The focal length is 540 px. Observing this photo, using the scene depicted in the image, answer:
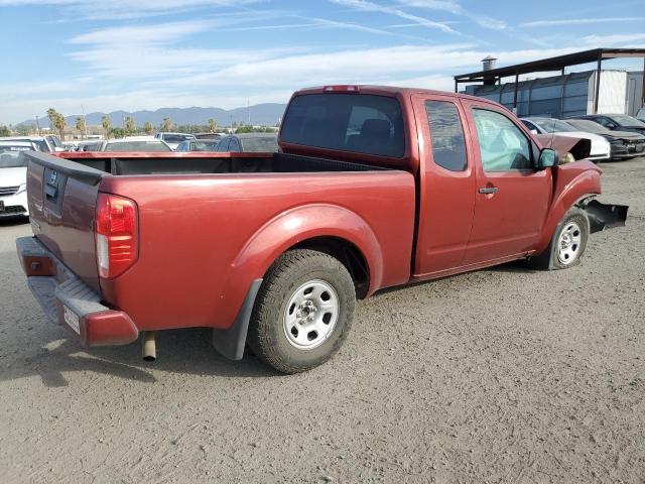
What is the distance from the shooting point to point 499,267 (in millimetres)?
5980

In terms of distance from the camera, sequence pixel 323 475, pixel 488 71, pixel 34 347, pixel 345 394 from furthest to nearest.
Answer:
pixel 488 71, pixel 34 347, pixel 345 394, pixel 323 475

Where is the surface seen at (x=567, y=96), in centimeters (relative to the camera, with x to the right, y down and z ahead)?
(1445, -857, 3152)

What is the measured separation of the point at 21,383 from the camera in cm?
340

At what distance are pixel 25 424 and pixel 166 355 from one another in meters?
1.03

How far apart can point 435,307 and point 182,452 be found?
272 centimetres

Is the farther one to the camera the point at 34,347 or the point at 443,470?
the point at 34,347

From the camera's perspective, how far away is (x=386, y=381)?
345cm

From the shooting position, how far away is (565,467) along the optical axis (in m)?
2.62

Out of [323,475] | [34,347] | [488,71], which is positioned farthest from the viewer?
[488,71]

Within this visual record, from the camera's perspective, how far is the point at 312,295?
138 inches

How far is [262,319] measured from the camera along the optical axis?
3248 millimetres

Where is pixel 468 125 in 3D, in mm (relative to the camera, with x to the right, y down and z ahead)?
(1218, -973, 4477)

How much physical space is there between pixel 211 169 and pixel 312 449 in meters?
3.26

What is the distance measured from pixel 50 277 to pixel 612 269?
5.54 metres

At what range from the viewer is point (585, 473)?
8.44 feet

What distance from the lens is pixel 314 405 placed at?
3162mm

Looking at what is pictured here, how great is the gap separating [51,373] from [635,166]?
56.1 feet

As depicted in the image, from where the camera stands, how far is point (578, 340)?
13.3 feet

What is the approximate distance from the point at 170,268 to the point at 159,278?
0.08 meters

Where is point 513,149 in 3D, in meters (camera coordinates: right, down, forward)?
(1.76, -0.85, 4.92)

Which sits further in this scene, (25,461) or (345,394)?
(345,394)
